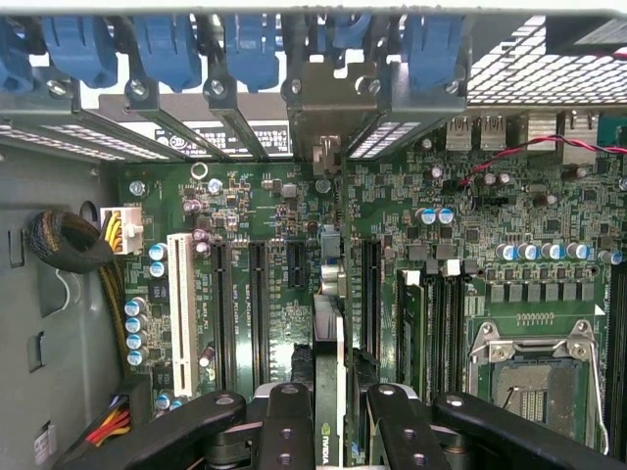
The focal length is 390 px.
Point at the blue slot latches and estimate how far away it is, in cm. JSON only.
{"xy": [245, 43], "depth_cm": 8.4}
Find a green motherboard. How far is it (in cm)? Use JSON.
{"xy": [274, 284], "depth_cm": 21.4}
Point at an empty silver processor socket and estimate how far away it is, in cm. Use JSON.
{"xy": [534, 377], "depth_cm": 22.1}
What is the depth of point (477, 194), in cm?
21.1
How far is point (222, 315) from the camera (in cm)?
21.3
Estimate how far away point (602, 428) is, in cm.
22.4
